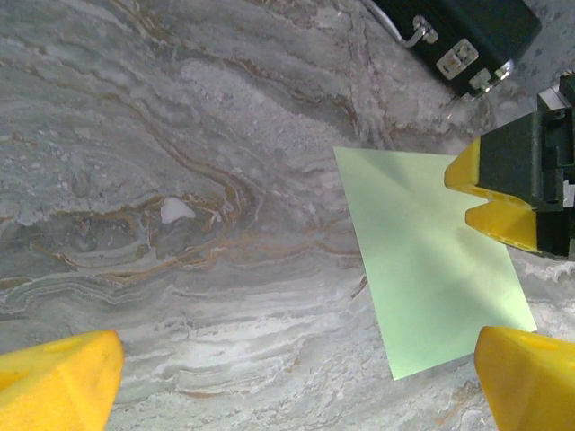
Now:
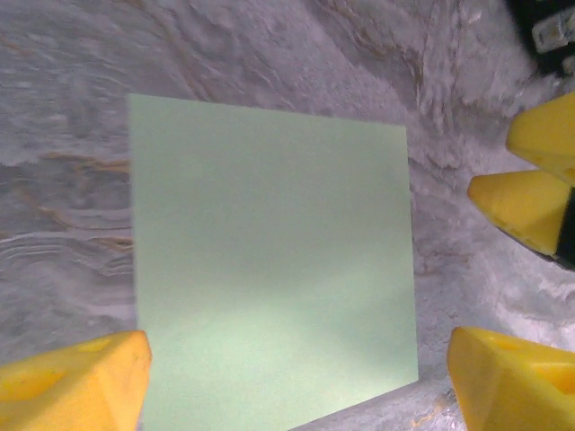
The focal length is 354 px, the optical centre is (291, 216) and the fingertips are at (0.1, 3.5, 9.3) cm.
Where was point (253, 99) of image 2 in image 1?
[216, 150]
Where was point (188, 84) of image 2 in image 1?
[162, 147]
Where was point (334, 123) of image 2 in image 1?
[289, 159]
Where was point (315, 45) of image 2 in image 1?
[259, 105]
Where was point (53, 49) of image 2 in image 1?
[56, 138]
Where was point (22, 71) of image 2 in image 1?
[34, 156]
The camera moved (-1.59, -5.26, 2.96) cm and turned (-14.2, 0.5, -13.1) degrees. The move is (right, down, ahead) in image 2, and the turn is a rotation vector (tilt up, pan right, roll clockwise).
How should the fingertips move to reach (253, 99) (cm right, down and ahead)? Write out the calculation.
In image 1: (216, 150)
Lens distortion: small
Corrected for the turn = (216, 150) rotated by (14.2, -0.5, 13.1) degrees = (235, 35)
Parallax in y = 35 - 99 = -64 px
Pixels from centre = 35 - 216 = -181 px
Depth = (focal length * move down - pixels from centre * move ahead) / parallax = (354 * (-5.26) - (-181) * 2.96) / (-64) = (-1862.04 - (-535.76)) / (-64) = -1326.28 / (-64) = 20.7 cm
Right of the camera = (x - centre x) * depth / focal length = (253 - 291) * 20.7 / 354 = -2.2 cm
Down from the camera = (y - centre y) * depth / focal length = (99 - 216) * 20.7 / 354 = -6.8 cm
Offset = (right, down, depth) - fingertips = (-2.2, -6.8, 20.7) - (0.1, 3.5, 9.3) = (-2.3, -10.3, 11.4) cm
Between the fingers? no
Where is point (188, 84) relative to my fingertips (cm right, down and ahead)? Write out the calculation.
In image 1: (162, 147)
Lens distortion: small
Corrected for the turn = (162, 147) rotated by (14.2, -0.5, 13.1) degrees = (177, 18)
Parallax in y = 18 - 84 = -66 px
Pixels from centre = 18 - 216 = -198 px
Depth = (focal length * move down - pixels from centre * move ahead) / parallax = (354 * (-5.26) - (-198) * 2.96) / (-66) = (-1862.04 - (-586.08)) / (-66) = -1275.96 / (-66) = 19.3 cm
Right of the camera = (x - centre x) * depth / focal length = (188 - 291) * 19.3 / 354 = -5.6 cm
Down from the camera = (y - centre y) * depth / focal length = (84 - 216) * 19.3 / 354 = -7.2 cm
Offset = (right, down, depth) - fingertips = (-5.6, -7.2, 19.3) - (0.1, 3.5, 9.3) = (-5.7, -10.7, 10.0) cm
Between the fingers? no
